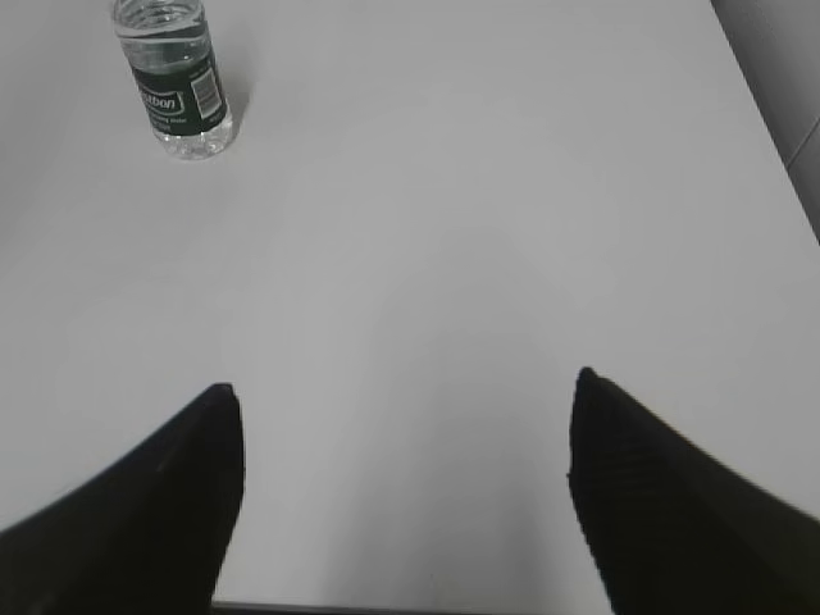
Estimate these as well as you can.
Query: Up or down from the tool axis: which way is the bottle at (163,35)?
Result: Up.
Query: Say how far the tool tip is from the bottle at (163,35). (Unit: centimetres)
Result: 38.2 cm.
